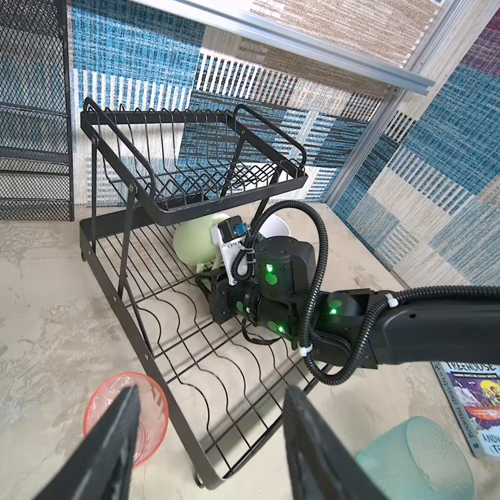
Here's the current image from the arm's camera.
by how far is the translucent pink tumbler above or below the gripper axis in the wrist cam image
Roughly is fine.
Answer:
Down by 0.22 m.
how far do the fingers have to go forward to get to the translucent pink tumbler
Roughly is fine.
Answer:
Around 0.15 m.
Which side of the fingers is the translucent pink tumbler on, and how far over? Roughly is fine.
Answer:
Left by 0.07 m.
